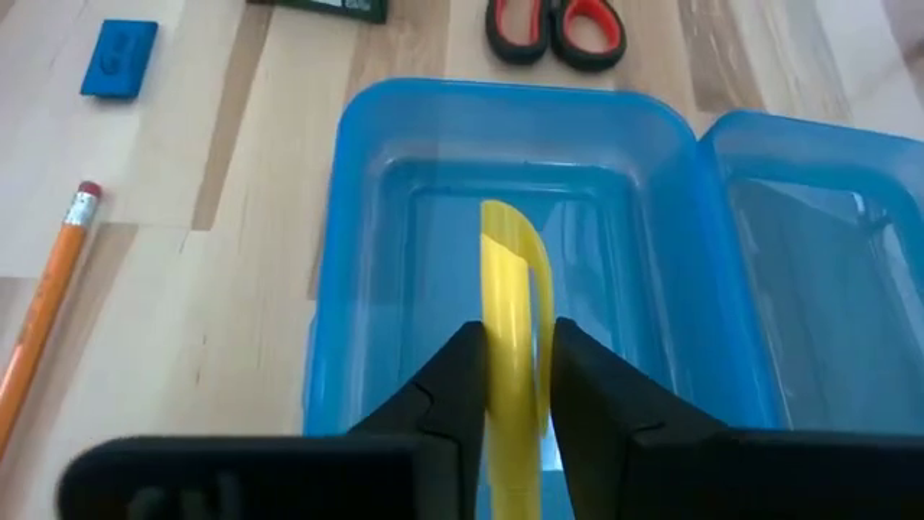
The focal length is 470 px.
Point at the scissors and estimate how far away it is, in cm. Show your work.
Pixel: (514, 51)
Edge pixels: (487, 36), (624, 36)
Size in the image = 624 − 487 = 137 px
Actual size ≈ 7.4 cm
Distance = focal length × actual size ÷ size in the image = 470 × 7.4 ÷ 137 = 25.4 cm
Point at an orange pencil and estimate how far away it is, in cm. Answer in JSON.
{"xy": [72, 236], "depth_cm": 18.0}
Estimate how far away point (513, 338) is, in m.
0.096
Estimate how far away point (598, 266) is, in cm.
20.1
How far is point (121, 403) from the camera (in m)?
0.163
